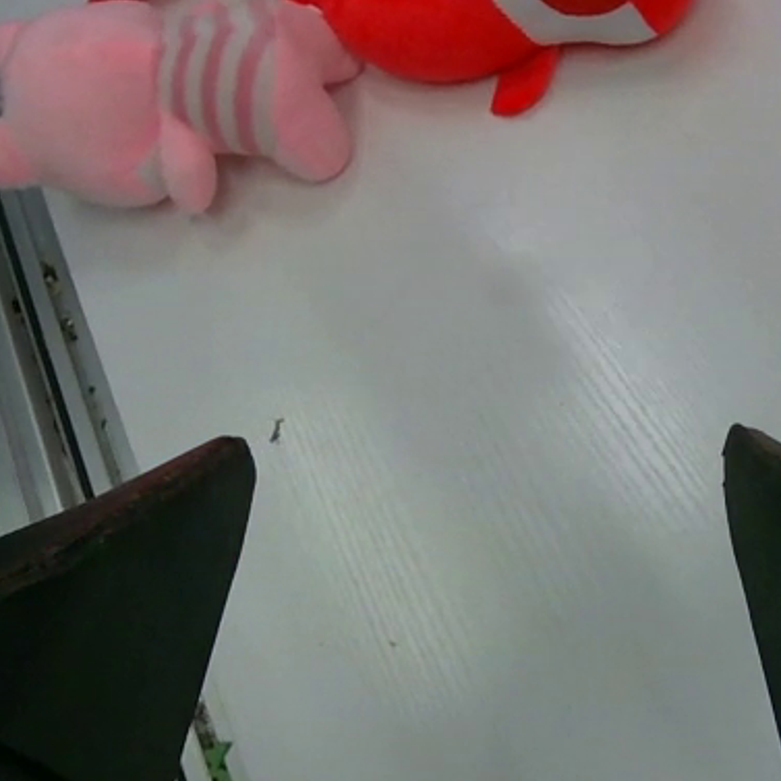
If the photo were rotated 360 degrees, which side would the pink striped toy end up on, right or left?
left
Which answer, left or right, is the true side of the gripper where the pink striped toy sits in the camera view?
left
